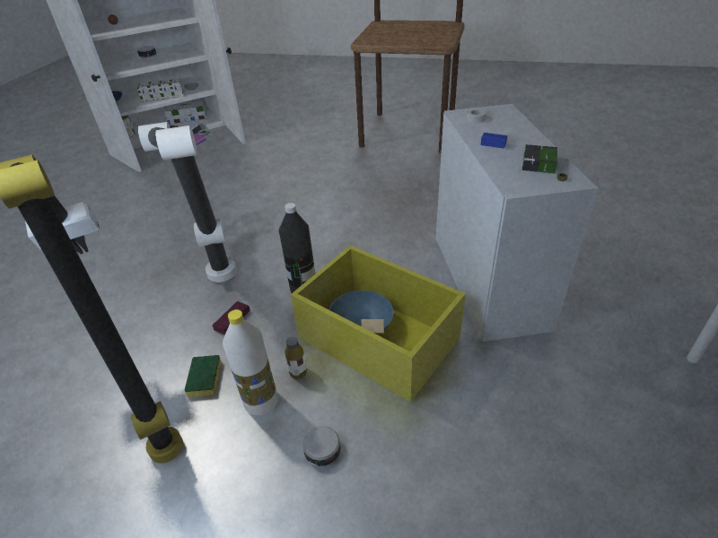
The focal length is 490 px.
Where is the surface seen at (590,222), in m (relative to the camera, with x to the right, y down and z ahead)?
(0.836, -0.167, 1.763)

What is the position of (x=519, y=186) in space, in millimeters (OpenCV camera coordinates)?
(362, -188, 1101)

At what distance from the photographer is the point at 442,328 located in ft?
3.994

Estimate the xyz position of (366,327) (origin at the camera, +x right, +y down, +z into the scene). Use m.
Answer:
(0.020, 0.157, 1.301)

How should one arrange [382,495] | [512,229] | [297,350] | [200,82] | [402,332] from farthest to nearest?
1. [200,82]
2. [402,332]
3. [297,350]
4. [512,229]
5. [382,495]

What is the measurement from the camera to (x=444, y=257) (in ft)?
5.396

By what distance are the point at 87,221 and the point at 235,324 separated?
425 millimetres

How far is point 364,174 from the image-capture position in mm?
2118

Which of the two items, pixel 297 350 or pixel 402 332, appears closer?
pixel 297 350

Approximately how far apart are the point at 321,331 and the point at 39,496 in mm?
730

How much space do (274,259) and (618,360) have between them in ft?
3.594

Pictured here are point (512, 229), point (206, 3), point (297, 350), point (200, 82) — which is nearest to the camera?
point (512, 229)

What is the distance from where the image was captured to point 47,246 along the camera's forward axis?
800 mm

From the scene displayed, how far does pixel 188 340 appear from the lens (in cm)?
141.9

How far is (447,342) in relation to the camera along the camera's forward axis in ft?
4.232

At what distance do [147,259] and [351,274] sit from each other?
2.507 feet

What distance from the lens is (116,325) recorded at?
1.483 m

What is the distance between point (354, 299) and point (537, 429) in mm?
602

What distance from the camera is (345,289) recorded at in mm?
1498

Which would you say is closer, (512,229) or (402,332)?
(512,229)

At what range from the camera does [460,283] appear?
1490mm

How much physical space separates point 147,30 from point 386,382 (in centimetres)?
194.8
